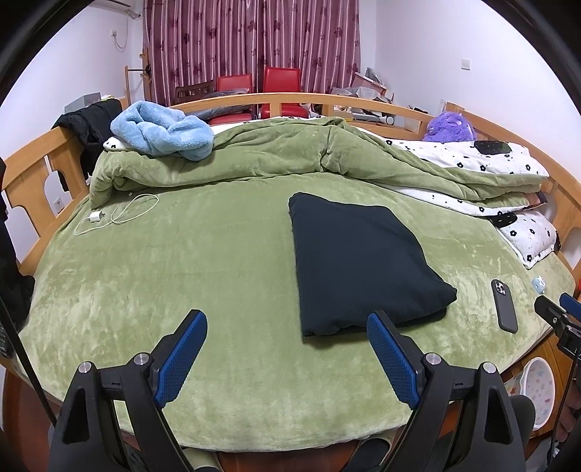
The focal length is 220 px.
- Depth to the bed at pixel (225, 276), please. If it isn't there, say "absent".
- 40.7 centimetres.
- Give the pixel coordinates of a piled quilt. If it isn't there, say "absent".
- (254, 160)
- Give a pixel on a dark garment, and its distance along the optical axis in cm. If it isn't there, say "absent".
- (363, 261), 33.7 centimetres
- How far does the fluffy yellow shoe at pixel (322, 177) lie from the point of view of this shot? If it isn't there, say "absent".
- absent
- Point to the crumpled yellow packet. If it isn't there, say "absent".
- absent
